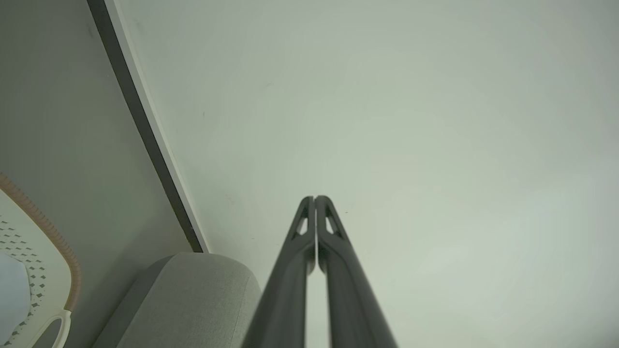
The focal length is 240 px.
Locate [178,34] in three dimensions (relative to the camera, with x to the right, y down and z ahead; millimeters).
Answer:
(-291, -335, 509)

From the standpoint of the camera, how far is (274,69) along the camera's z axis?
54.9 cm

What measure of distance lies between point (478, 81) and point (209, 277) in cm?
81.5

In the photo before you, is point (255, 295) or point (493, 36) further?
point (255, 295)

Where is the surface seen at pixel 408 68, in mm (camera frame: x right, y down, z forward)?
(231, -271, 541)

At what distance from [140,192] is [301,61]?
1.870 ft

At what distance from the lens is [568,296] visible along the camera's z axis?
41.49 inches

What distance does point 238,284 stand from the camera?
60.3cm

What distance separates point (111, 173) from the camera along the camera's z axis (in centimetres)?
56.7

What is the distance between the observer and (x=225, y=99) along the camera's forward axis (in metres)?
0.593

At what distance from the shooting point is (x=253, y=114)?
0.614 m

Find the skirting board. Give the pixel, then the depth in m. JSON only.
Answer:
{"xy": [145, 121], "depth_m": 0.626}

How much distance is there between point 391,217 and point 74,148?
2.829ft

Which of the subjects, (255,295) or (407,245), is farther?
(407,245)

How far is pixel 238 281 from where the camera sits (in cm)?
61.0

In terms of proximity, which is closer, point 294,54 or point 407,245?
point 294,54

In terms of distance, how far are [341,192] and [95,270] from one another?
26.10 inches

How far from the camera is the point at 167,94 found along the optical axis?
0.587m
